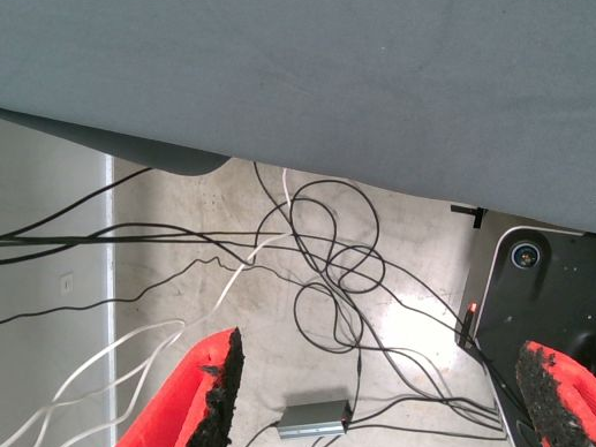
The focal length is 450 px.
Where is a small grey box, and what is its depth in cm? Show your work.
Position in the image: (325, 418)
Edge pixels: (279, 423), (351, 416)
Size in pixels = √((351 − 279)² + (423 − 416)²) = 72 px
Real size ≈ 22.9 cm
Depth = focal length × real size / size in pixels = 450 × 22.9 / 72 = 143.1 cm
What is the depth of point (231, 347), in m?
0.09
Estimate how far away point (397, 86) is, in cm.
23.1
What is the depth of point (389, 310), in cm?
128.1
